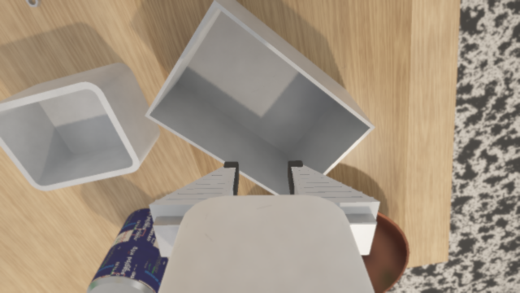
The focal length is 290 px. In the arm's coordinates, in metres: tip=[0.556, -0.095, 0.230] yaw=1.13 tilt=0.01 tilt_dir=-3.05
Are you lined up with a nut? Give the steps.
Nut: pixel (32, 4)
Spot straight below the gripper: (262, 82)
Gap right in the image ≈ -0.207 m
Gap up in the image ≈ 0.076 m
Image right, in the arm's axes = (cos(yaw), sin(yaw)) = (cos(1.13), sin(1.13)) = (0.427, 0.904)
Image up, in the arm's axes = (-sin(yaw), cos(yaw)) = (-0.904, 0.427)
Move = gap right × image right + gap up × image up = -0.207 × (0.427, 0.904) + 0.076 × (-0.904, 0.427) = (-0.157, -0.155) m
Goal = tip + move = (0.556, -0.095) + (-0.157, -0.155) = (0.399, -0.250) m
Length of the move = √((-0.157)² + (-0.155)²) = 0.221 m
Lined up (within 0.02 m)? 0.221 ≥ 0.02, so no
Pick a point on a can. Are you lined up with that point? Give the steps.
Can: pixel (132, 259)
Spot straight below the gripper: (262, 82)
Gap right in the image ≈ -0.142 m
Gap up in the image ≈ -0.164 m
Image right, in the arm's axes = (cos(yaw), sin(yaw)) = (cos(1.13), sin(1.13)) = (0.427, 0.904)
Image up, in the arm's axes = (-sin(yaw), cos(yaw)) = (-0.904, 0.427)
Move = gap right × image right + gap up × image up = -0.142 × (0.427, 0.904) + (-0.164) × (-0.904, 0.427) = (0.088, -0.198) m
Goal = tip + move = (0.556, -0.095) + (0.088, -0.198) = (0.644, -0.293) m
Length of the move = √(0.088² + (-0.198)²) = 0.217 m
Lined up (within 0.02 m)? 0.217 ≥ 0.02, so no
